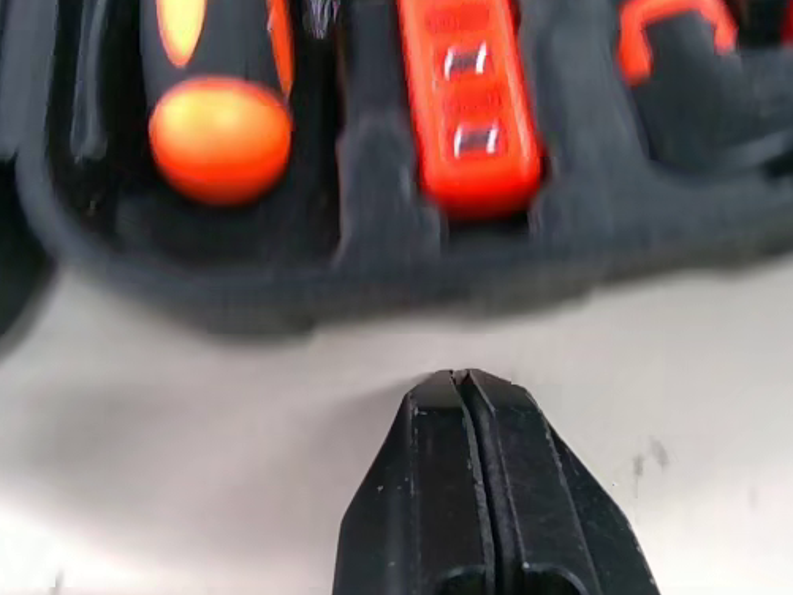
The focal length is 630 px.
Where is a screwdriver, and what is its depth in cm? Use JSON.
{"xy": [214, 35], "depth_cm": 10.2}
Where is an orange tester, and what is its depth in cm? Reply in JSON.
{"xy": [478, 146], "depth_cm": 9.9}
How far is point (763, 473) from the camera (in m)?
0.099
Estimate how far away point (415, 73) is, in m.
0.105
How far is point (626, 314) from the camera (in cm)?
10.8
